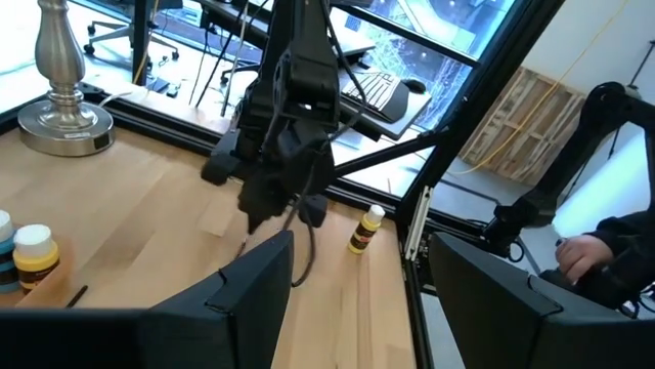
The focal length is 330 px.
Prompt: Quick one: in the hand's frame, is the blue paint bottle up or down from the tool line, and how far?
Response: Shift 5.3 inches down to line up.

Prompt: Looking at the image, is the blue paint bottle situated on the gripper's left or right?
Response: The blue paint bottle? left.

Prompt: How much reach is still needed along the approach axis to get level with the blue paint bottle?
Response: 7.6 inches ahead.

